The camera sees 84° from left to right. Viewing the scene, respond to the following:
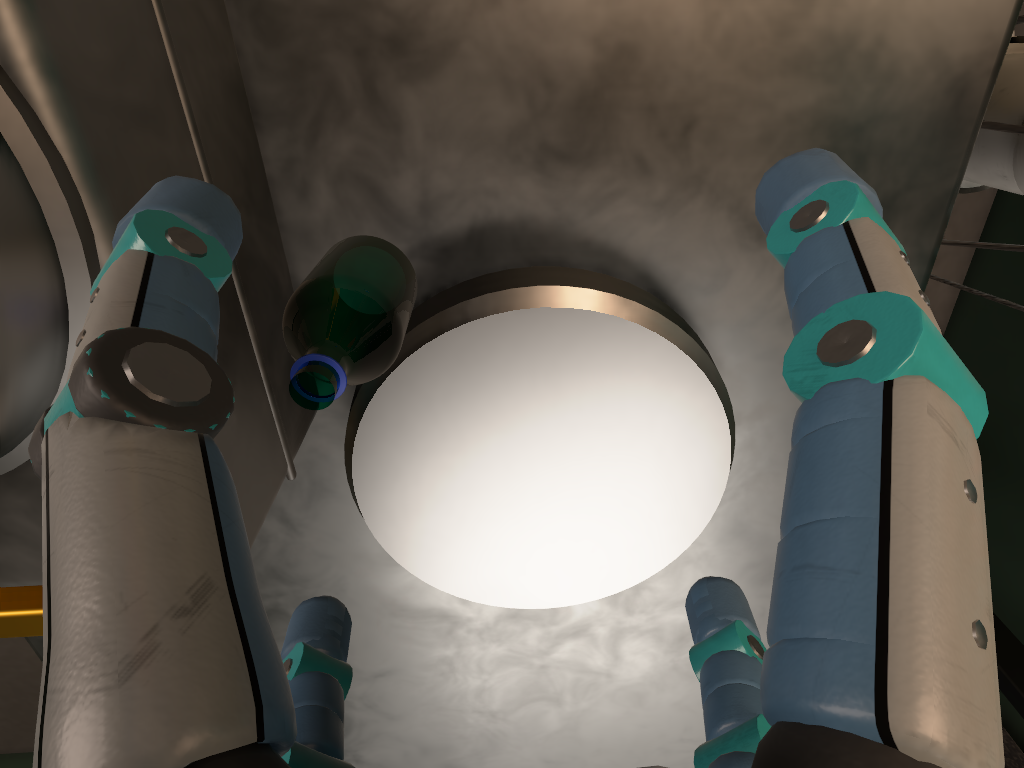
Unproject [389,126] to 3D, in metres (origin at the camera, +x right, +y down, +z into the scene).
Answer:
(-0.078, -0.165, 0.365)

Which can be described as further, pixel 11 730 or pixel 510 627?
pixel 11 730

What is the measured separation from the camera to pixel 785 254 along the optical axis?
8.1 cm

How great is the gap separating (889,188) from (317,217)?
0.40m

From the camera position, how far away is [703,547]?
56.4 centimetres

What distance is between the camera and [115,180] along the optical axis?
0.713 ft

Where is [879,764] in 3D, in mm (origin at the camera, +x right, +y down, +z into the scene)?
(25, 26, 38)

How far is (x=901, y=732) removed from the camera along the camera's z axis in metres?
0.04

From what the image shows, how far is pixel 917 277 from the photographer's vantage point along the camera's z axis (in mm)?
430

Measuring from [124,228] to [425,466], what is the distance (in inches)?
14.14

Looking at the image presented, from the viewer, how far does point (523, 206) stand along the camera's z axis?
1.291ft

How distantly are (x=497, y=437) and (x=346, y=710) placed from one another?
0.47 m

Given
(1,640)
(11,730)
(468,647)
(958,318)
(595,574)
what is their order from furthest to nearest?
(11,730), (1,640), (958,318), (468,647), (595,574)

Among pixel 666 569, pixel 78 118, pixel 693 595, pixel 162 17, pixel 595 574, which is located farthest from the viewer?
pixel 666 569

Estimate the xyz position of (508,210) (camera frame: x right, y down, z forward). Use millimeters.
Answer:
(-2, -120, 394)

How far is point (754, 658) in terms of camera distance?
4.91 inches

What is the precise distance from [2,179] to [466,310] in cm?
24.1

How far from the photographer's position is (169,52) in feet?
0.84

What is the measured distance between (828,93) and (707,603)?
0.36m

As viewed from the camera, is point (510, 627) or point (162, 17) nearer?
point (162, 17)

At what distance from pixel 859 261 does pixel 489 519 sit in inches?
16.36

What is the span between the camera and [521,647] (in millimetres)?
630
